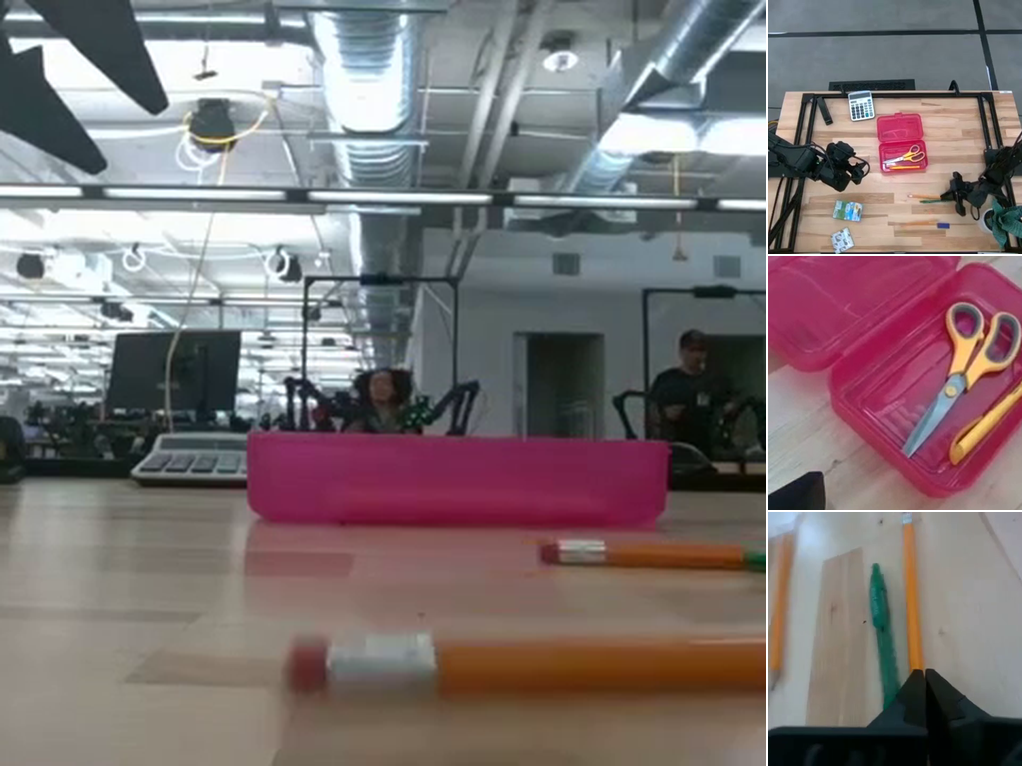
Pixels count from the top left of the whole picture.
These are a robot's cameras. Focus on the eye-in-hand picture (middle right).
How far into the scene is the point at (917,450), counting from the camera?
Approximately 31.2 centimeters.

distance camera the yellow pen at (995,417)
I'd say 33.4 centimeters.

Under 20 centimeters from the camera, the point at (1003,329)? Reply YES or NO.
NO

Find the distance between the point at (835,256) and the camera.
Somewhere near 40.1 centimeters.

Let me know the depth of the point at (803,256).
About 39.0 centimeters.

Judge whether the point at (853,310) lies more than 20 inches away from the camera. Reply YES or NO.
NO

